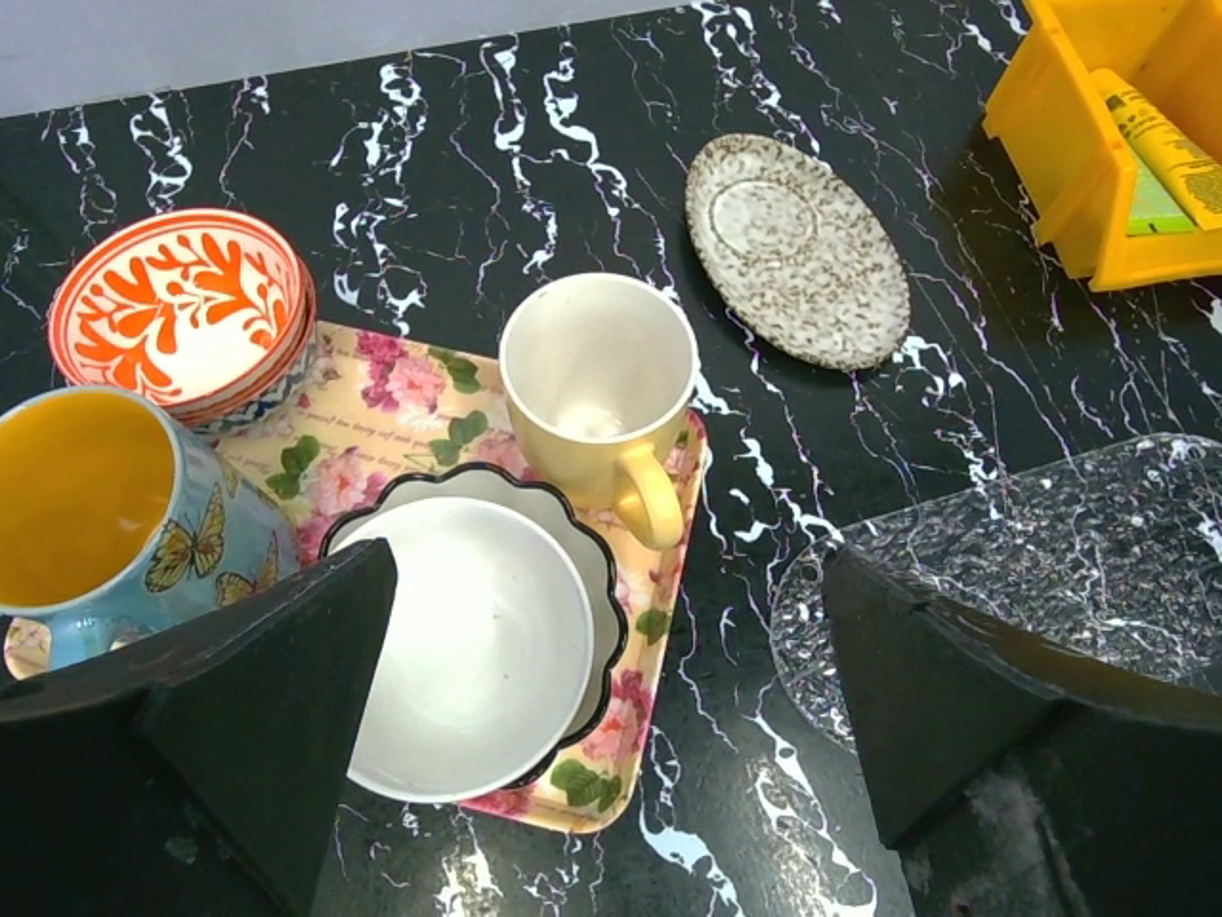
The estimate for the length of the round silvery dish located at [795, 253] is 17 cm.
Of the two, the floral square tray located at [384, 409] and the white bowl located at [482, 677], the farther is the floral square tray.
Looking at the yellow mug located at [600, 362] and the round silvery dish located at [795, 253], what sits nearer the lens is the yellow mug.
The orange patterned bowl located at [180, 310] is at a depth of 39 cm.
